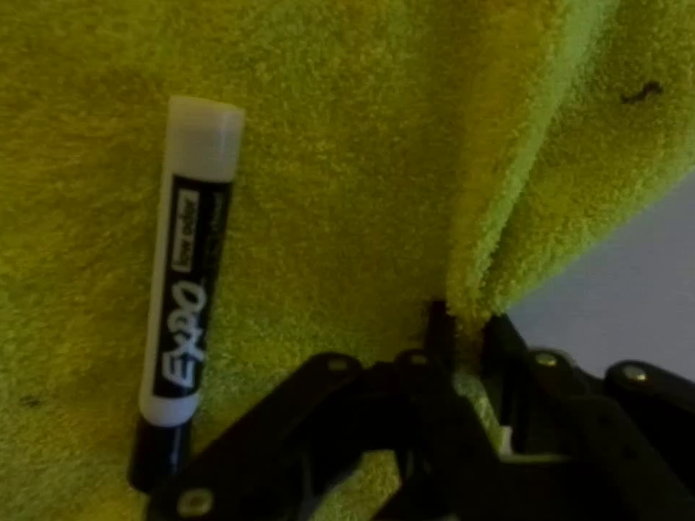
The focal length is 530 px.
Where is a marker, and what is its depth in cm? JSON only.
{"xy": [205, 121], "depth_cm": 12.7}
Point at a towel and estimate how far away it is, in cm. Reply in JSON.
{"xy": [471, 129], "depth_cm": 14.6}
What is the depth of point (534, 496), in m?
0.085
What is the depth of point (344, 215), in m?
0.152
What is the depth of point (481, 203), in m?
0.148
